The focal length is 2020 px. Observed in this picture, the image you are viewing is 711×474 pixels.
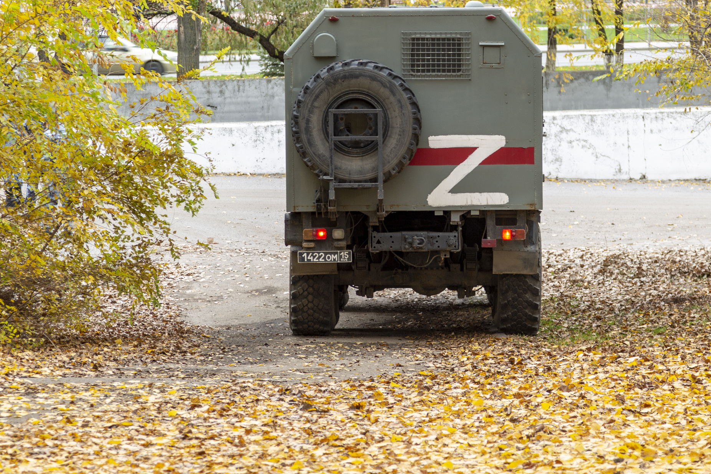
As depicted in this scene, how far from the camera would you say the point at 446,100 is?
18.6 m

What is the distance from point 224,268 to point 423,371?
47.5ft

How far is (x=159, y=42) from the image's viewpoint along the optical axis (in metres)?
70.7

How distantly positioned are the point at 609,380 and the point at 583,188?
32.9 meters

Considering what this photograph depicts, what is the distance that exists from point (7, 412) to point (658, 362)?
599cm

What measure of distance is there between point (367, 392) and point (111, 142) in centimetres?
501

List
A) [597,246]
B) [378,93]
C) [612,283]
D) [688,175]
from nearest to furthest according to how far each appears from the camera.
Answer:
[378,93], [612,283], [597,246], [688,175]

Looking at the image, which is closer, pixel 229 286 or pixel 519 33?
pixel 519 33

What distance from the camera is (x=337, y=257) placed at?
18644 millimetres

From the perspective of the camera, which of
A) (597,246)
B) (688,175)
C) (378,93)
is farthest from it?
(688,175)

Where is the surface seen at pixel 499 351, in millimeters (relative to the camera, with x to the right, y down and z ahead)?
(1292, 1028, 18104)

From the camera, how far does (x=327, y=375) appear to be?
1606 cm

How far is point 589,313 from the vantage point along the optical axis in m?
23.7

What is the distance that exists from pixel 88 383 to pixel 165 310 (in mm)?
10151

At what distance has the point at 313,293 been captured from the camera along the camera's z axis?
19.7 metres

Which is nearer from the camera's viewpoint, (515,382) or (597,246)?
(515,382)

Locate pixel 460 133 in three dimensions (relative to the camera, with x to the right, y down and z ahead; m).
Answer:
(0.97, -0.95, 18.54)

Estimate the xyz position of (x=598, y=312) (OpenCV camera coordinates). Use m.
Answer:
(2.85, 0.89, 23.73)

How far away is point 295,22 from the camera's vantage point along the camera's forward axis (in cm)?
5239

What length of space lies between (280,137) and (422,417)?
4091cm

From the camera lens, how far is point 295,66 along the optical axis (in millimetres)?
18505

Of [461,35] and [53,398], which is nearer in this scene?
[53,398]

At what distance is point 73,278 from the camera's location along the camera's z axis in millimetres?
19034
